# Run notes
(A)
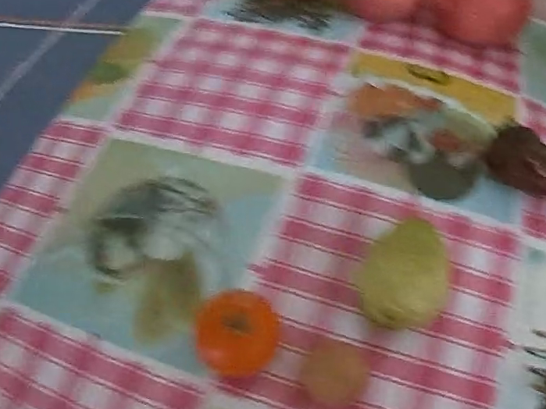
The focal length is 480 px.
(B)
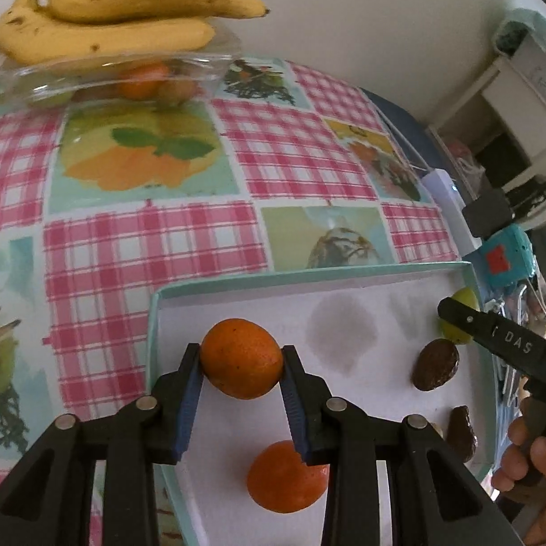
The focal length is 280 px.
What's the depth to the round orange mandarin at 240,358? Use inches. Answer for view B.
The estimated depth of the round orange mandarin at 240,358 from the camera is 3.8 inches.
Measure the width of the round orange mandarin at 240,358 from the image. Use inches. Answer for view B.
The estimated width of the round orange mandarin at 240,358 is 1.3 inches.
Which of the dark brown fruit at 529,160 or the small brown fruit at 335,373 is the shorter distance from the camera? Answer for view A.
The nearer to the camera, of the dark brown fruit at 529,160 and the small brown fruit at 335,373, is the small brown fruit.
